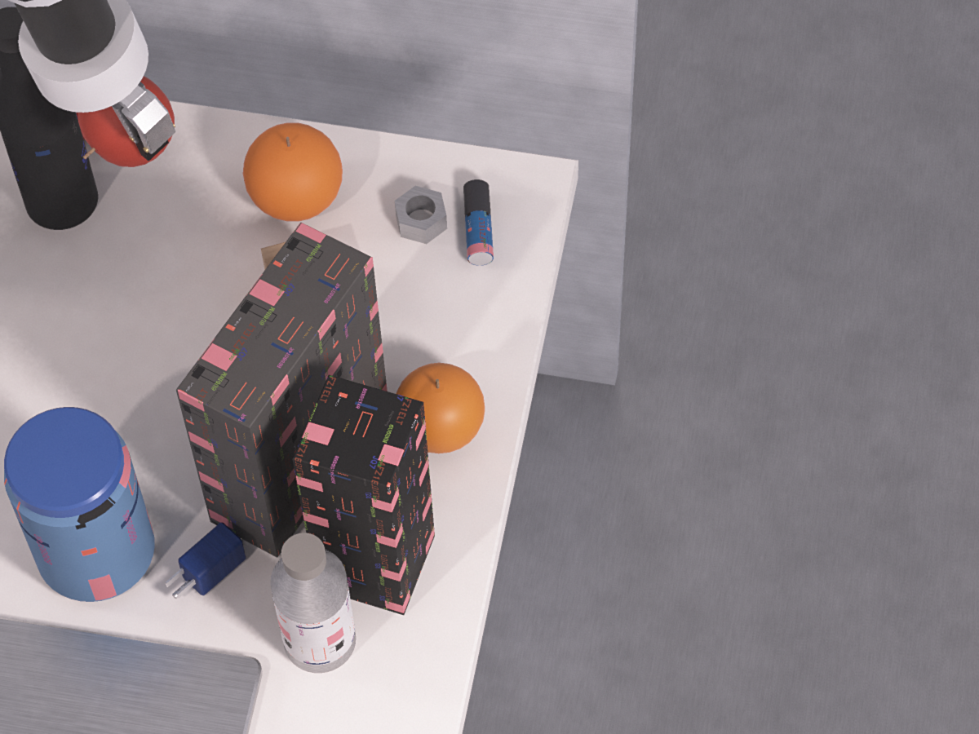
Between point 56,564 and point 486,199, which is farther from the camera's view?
point 486,199

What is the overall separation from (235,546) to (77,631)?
0.429ft

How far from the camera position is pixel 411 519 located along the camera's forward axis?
173.2cm

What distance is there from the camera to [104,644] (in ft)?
5.856

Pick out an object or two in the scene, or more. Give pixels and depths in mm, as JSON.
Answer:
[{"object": "battery", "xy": [478, 223], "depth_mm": 1954}, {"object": "box", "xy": [278, 381], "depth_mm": 1673}]

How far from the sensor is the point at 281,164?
1925 millimetres

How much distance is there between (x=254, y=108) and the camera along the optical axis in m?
2.490

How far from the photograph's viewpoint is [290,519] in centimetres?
181.6

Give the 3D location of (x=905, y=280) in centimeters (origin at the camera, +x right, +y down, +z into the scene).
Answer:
(49.4, -10.2, 290.1)

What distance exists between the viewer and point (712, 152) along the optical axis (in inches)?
118.09

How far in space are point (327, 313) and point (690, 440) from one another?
3.793 feet

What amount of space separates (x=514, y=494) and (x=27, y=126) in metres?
1.035

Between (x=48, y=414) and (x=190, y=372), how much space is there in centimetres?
11.9

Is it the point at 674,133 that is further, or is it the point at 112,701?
the point at 674,133

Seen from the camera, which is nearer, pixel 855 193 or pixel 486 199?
pixel 486 199

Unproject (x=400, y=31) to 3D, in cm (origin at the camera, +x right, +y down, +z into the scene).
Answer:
(-8.4, -32.0, 233.3)

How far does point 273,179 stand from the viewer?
1.927 metres

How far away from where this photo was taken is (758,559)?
2.721 metres
